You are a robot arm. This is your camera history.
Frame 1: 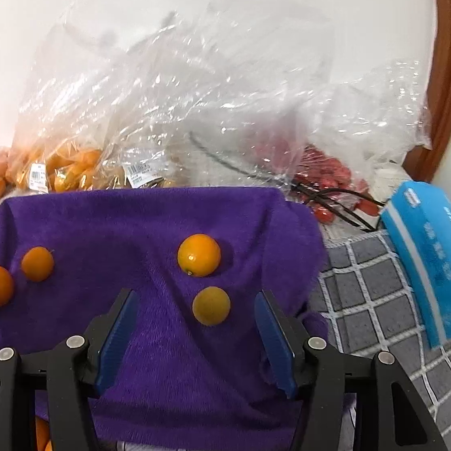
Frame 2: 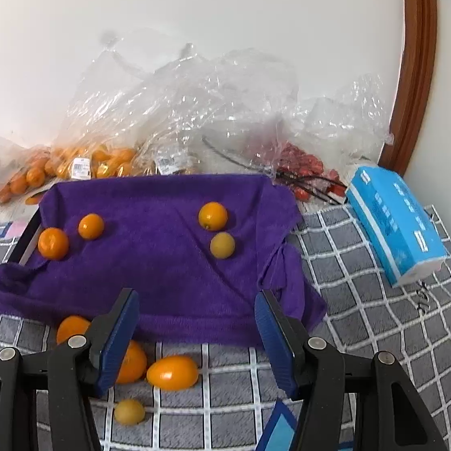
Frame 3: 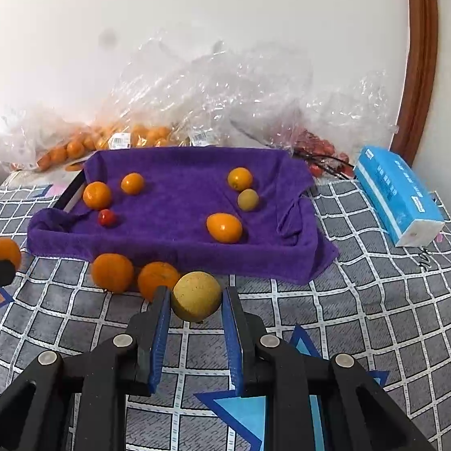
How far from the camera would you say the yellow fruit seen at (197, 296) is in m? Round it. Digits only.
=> 0.11
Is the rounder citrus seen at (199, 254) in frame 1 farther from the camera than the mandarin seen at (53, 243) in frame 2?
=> nope
